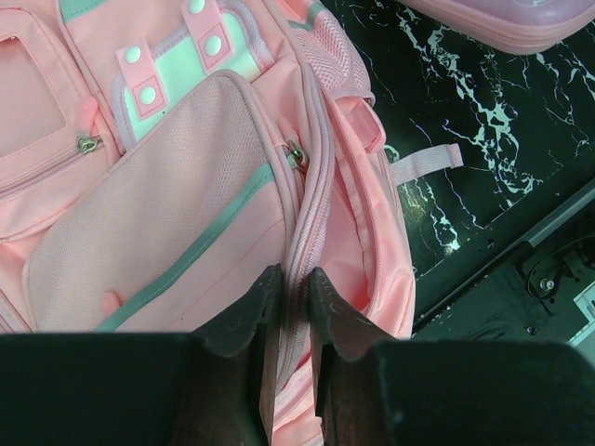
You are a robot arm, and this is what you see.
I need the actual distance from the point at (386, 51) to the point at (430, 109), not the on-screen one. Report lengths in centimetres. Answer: Straight line: 8.2 cm.
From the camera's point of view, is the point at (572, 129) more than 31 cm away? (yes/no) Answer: yes
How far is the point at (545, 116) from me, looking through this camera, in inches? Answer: It's 16.8 in away.
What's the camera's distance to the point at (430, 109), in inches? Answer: Maybe 16.0 in.
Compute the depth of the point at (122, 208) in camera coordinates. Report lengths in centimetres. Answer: 23.8 cm or so.
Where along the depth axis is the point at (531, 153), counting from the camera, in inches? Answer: Estimated at 16.6 in.
